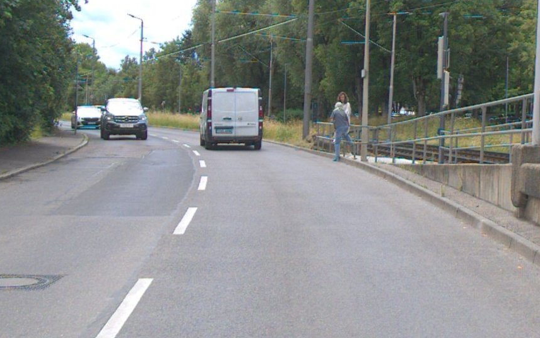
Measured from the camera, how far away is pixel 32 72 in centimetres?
2733

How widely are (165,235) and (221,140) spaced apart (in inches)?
804

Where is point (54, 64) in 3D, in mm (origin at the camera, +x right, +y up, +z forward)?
(-6210, 2892, 29953)

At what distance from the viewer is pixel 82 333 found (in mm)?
7069

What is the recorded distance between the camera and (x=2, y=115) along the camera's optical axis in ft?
91.1

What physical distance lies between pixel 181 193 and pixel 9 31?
9.34 m

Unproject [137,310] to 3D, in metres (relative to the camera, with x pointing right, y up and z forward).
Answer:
(-0.99, -1.01, 7.85)

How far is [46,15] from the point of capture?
86.1 feet

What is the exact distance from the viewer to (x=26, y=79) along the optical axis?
27471mm

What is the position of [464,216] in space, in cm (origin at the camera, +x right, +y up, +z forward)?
(261, -61, 1354)

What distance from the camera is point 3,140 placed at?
1154 inches

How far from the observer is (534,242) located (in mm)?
10518

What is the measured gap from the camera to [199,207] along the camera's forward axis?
1524cm

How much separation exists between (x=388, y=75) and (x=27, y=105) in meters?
49.4

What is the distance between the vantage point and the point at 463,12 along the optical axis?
216 ft

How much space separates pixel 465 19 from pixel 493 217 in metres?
57.2
